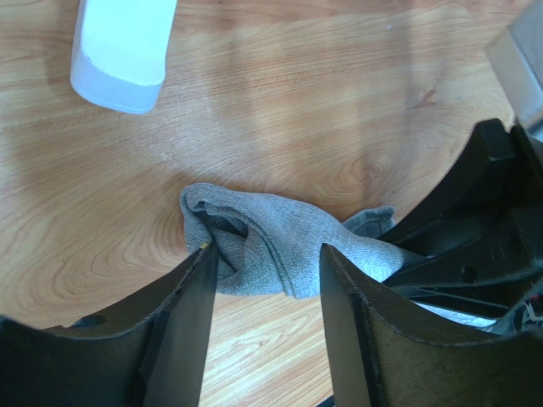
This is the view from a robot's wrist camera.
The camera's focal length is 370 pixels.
**Question:** Relative to the camera, is pixel (244, 177) farther off than pixel (73, 191)? True or false?
**Answer:** True.

**Question:** Which is farther from the spot the photo was taken from, pixel (406, 302) or pixel (518, 170)?
**Answer:** pixel (518, 170)

**Question:** Judge whether pixel (228, 79) lies more than 8 centimetres away from the camera. True or false?
**Answer:** True.

